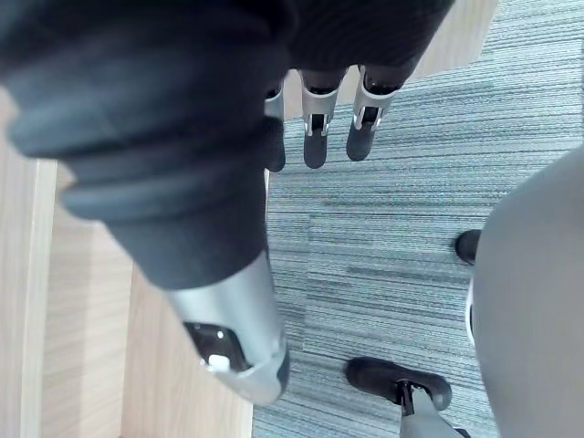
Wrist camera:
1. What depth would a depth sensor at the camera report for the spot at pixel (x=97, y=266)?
25.7 in
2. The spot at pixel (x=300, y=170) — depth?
26.0 in
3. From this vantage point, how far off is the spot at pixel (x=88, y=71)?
1.4 in
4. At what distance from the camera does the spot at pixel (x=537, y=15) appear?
19.4 in
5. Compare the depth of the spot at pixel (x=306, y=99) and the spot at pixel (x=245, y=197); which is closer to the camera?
the spot at pixel (x=245, y=197)
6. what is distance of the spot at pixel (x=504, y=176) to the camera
19.7 in
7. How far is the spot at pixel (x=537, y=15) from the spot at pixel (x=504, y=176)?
12.0 in
